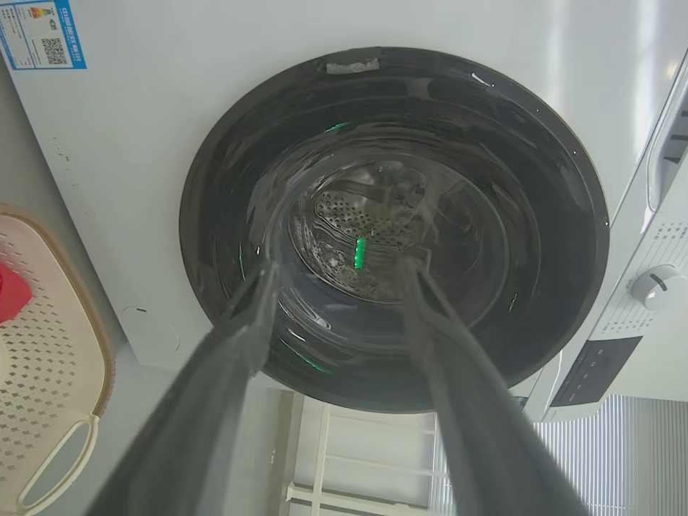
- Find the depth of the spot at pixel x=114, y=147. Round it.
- Approx. 44 centimeters.
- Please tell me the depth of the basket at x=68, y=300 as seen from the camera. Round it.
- Approx. 41 centimeters.
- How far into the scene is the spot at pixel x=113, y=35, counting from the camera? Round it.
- Approx. 37 centimeters.
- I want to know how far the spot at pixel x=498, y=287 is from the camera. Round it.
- Approx. 44 centimeters.
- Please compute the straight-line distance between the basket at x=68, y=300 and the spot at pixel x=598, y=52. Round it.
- Approx. 61 centimeters.
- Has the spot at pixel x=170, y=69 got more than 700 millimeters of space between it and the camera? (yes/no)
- No.
